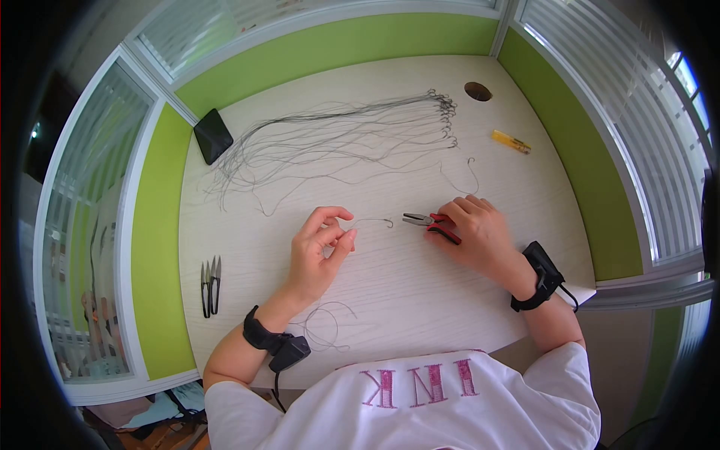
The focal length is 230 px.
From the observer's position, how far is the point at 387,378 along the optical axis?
0.219m

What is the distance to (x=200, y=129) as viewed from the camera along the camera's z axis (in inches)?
16.42

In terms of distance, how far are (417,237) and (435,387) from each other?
0.199m

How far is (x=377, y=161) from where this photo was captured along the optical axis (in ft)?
1.177

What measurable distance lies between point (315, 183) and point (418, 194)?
161mm

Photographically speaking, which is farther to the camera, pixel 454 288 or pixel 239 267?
pixel 239 267

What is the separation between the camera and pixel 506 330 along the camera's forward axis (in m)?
0.274

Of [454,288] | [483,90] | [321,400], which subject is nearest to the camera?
[321,400]

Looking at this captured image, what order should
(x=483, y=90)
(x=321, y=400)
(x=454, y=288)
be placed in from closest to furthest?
(x=321, y=400) → (x=454, y=288) → (x=483, y=90)

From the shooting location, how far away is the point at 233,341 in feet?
0.798

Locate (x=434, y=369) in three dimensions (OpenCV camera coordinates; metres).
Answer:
(0.074, 0.172, 0.219)

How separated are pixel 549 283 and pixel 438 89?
1.295 ft

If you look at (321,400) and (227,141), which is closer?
(321,400)

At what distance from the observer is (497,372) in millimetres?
200

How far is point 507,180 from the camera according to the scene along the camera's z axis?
33.2cm

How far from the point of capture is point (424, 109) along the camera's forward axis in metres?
0.380

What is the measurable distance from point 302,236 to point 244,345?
0.175 meters

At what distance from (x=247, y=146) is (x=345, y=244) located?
30.0 centimetres

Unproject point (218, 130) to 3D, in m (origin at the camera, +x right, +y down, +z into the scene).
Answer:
(-0.341, -0.203, 0.408)

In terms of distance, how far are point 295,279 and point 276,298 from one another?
4.3cm

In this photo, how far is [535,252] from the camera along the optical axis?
0.274 meters

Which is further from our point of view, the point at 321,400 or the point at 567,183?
the point at 567,183

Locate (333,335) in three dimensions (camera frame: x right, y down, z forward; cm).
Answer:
(-5.2, 16.2, 29.7)
